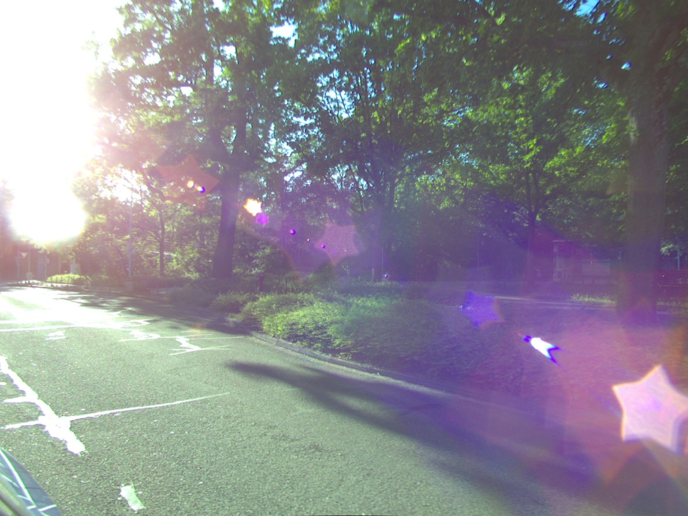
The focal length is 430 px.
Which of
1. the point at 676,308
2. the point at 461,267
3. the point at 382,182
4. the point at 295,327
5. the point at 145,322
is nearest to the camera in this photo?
the point at 295,327

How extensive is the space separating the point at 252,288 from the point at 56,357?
15.2 m

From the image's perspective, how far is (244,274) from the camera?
34120mm

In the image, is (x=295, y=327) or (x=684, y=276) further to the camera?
(x=684, y=276)

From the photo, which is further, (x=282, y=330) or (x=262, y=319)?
(x=262, y=319)

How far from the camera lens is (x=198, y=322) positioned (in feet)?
49.3

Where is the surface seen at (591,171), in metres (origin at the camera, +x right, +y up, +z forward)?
(9.05, 3.06, 15.47)

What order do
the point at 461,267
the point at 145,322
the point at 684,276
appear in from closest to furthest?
the point at 145,322, the point at 684,276, the point at 461,267

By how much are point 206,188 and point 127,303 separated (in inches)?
314

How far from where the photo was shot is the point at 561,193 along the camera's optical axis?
19094 mm

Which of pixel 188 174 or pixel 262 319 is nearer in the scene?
pixel 262 319

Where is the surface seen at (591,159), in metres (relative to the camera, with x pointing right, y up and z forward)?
(9.08, 3.51, 15.54)

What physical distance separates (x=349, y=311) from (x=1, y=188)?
89.8 metres

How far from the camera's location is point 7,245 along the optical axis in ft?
237

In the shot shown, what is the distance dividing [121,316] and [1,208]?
72910 millimetres

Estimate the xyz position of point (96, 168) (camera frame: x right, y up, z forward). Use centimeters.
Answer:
(-1400, 492, 2461)

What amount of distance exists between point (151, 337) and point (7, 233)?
277 ft

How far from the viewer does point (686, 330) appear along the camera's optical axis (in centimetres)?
566

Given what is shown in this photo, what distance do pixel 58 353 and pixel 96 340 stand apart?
1.67 metres

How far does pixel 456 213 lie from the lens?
94.3 ft

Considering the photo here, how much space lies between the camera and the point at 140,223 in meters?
35.7

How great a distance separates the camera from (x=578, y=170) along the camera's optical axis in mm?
16225

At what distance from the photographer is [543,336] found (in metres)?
6.02
